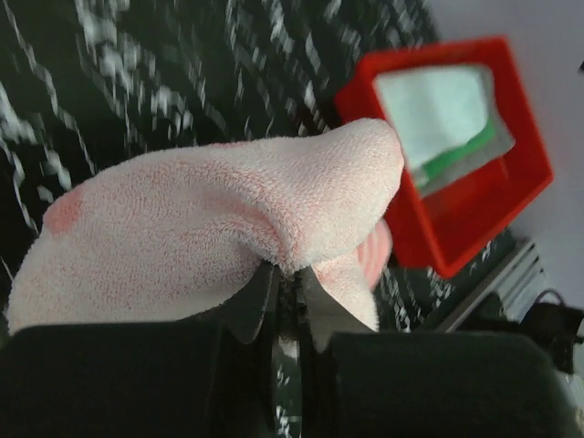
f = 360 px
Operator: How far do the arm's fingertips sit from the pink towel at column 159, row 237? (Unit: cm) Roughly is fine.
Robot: About 6cm.
